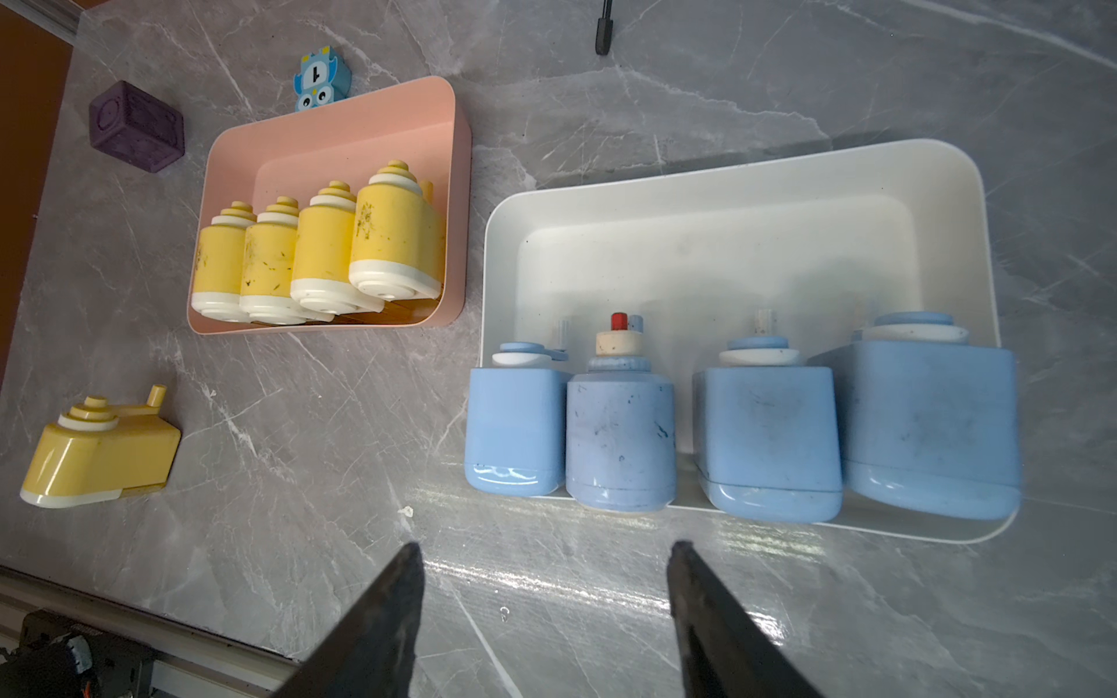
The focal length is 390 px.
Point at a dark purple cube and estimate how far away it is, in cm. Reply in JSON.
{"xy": [137, 128], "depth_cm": 41.6}
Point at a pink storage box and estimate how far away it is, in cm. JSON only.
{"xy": [337, 121], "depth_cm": 35.4}
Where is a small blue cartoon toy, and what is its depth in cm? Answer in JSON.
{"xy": [319, 79], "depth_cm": 38.0}
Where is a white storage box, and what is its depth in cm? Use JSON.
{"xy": [725, 174], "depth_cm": 23.5}
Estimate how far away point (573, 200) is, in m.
0.268
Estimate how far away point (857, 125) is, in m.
0.251
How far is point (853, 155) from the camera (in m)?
0.215
